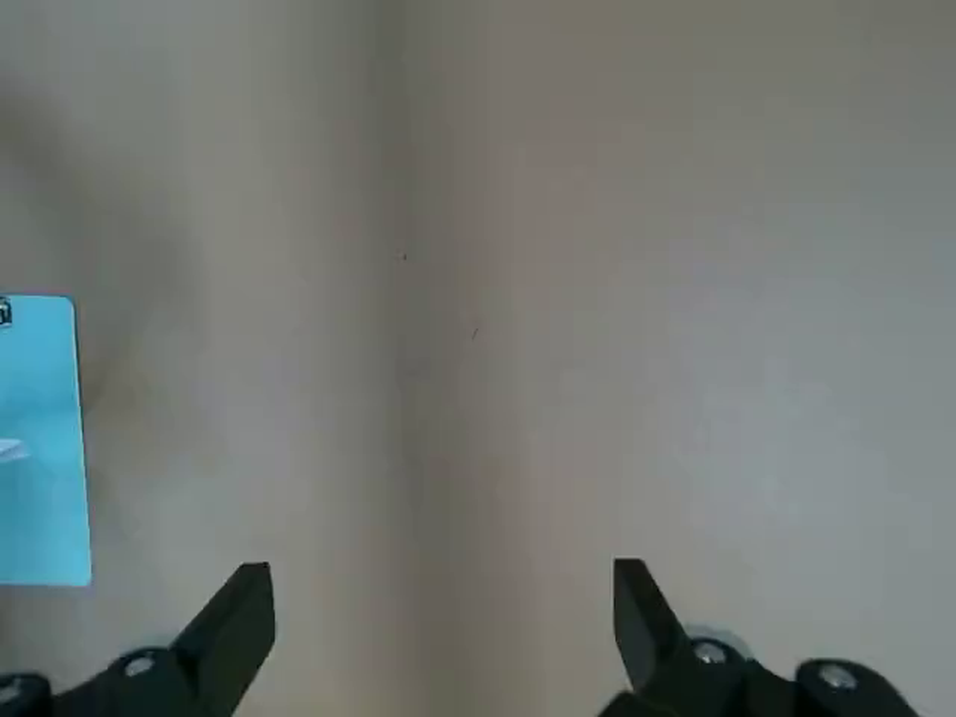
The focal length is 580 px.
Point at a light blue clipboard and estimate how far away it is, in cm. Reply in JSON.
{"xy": [45, 522], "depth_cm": 59.6}
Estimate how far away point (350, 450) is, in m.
0.585
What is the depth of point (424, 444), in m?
0.583
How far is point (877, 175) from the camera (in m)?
0.540
